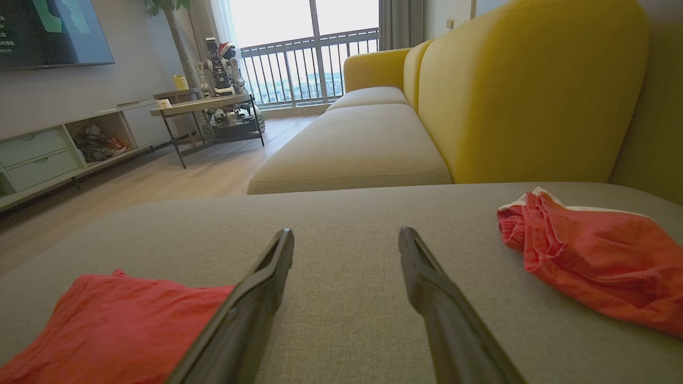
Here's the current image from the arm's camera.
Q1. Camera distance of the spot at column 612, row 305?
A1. 20.4 centimetres.

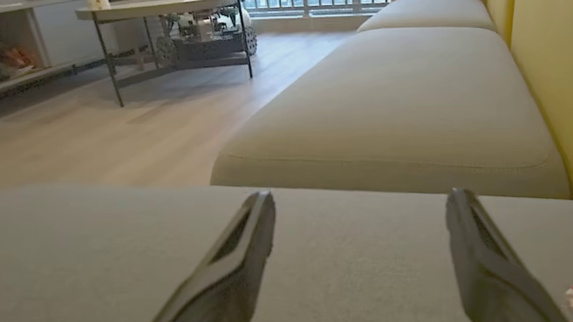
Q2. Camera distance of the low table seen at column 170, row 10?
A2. 222.7 centimetres.

